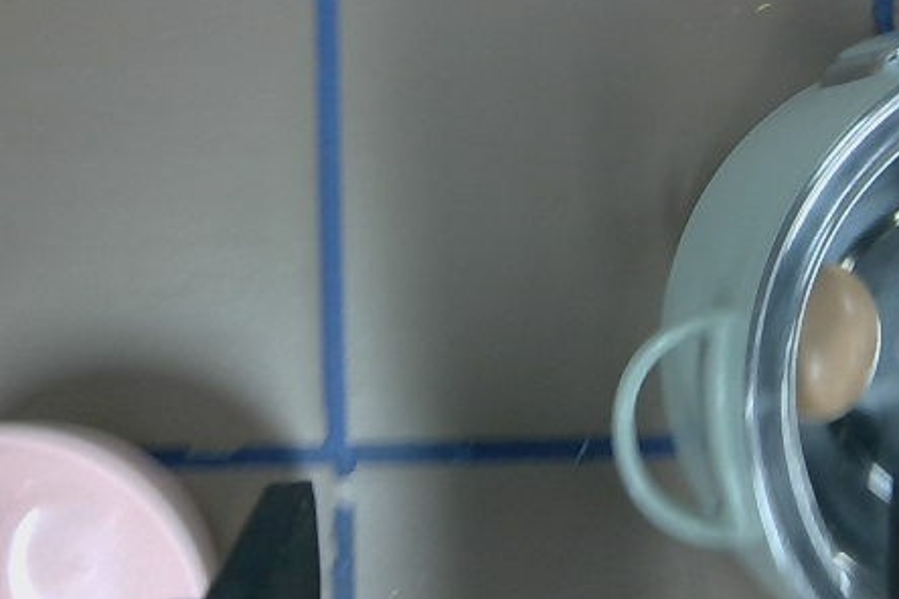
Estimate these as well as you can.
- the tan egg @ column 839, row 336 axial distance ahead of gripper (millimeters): 172
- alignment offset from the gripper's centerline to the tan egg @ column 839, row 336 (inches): right: 3.9 / down: 0.9
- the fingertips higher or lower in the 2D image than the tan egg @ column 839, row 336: lower
